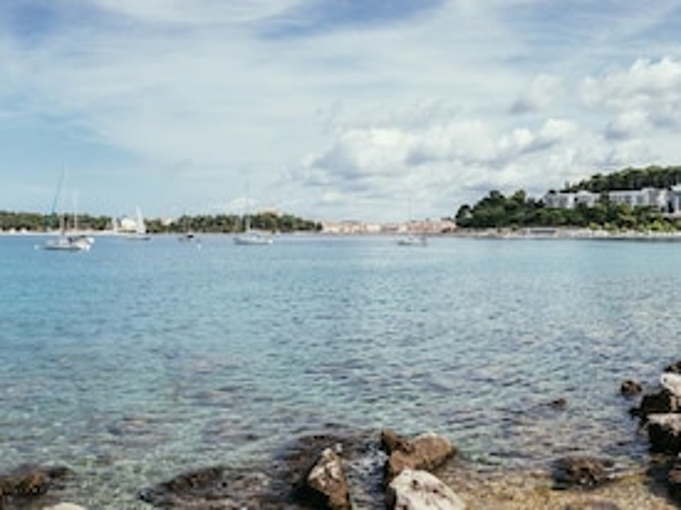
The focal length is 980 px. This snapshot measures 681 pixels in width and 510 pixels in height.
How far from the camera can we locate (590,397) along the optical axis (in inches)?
1312

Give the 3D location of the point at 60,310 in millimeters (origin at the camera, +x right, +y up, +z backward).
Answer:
(-18540, -3689, -64262)

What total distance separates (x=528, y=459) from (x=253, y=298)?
5326cm

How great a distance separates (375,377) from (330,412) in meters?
7.22

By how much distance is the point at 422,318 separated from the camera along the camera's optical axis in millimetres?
61085

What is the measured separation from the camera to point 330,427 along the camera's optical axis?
28252mm

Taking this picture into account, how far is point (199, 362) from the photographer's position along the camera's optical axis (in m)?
40.8

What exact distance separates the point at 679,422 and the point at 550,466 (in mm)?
3980

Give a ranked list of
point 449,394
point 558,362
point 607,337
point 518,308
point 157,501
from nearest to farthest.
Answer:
1. point 157,501
2. point 449,394
3. point 558,362
4. point 607,337
5. point 518,308

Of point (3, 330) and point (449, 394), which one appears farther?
point (3, 330)

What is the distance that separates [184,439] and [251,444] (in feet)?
6.41

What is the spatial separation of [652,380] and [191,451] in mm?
19801

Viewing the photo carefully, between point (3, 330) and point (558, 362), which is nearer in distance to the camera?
point (558, 362)

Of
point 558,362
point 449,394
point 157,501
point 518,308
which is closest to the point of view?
point 157,501

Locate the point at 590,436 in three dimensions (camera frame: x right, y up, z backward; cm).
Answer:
(687, -501, -2742)

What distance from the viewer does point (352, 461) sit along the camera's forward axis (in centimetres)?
2432

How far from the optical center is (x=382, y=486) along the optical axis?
22.3 meters

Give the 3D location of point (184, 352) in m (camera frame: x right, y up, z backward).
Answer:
(-7.06, -4.42, -44.09)

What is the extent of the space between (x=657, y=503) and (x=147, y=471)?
11516mm

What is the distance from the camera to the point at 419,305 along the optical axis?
231ft

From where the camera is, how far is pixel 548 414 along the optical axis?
30.3m

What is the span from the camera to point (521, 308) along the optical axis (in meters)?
67.5

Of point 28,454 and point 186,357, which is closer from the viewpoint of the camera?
point 28,454
